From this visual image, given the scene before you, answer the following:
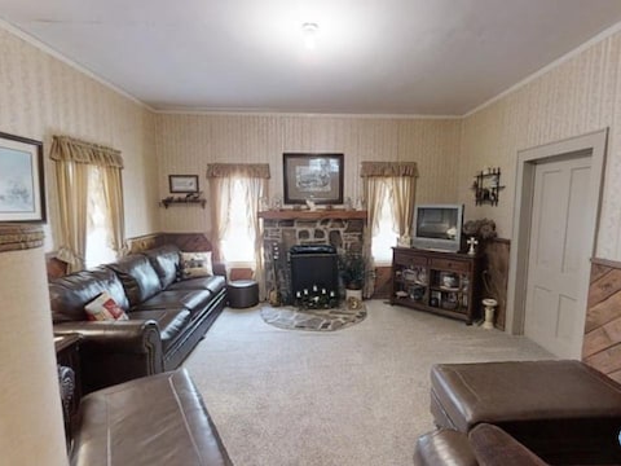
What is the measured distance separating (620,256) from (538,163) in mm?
1444

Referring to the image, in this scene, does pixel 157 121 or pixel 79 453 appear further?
pixel 157 121

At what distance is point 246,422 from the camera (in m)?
2.39

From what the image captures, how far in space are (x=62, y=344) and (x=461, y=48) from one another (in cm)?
362

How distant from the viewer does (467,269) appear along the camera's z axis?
4122 mm

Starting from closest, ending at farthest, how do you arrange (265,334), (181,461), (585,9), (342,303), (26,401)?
(26,401)
(181,461)
(585,9)
(265,334)
(342,303)

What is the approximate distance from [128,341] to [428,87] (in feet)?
12.5

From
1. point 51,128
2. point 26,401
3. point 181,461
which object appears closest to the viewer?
point 26,401

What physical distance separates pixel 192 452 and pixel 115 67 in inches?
140

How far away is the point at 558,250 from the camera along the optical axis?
3.20 metres

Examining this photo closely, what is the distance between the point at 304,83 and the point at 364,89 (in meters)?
0.72

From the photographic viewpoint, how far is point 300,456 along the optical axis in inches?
81.4

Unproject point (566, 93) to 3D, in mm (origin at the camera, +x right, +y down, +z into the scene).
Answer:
(2300, -1247, 2900)

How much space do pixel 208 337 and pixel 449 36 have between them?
369 centimetres

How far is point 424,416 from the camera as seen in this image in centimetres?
238

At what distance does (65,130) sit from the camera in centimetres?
327

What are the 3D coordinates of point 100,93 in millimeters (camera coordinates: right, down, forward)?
(-2245, -1497, 3807)

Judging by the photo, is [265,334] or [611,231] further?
[265,334]

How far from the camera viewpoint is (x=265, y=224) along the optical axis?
515 cm

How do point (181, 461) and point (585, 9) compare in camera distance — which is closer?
point (181, 461)

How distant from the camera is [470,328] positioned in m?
4.01

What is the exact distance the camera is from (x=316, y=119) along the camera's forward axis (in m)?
5.07

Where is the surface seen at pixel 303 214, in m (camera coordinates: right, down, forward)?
(-0.08, -0.27, 4.97)
